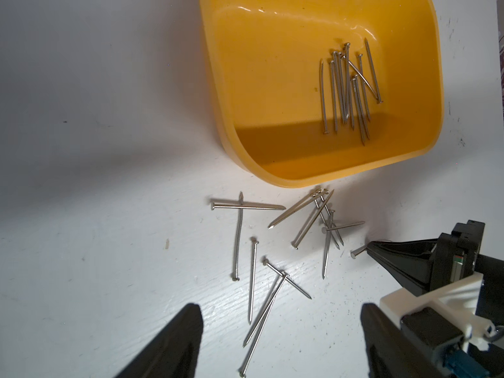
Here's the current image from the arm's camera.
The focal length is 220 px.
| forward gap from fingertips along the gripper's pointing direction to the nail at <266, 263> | 95 mm |
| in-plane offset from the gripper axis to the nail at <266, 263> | 16 mm left, then 66 mm down |
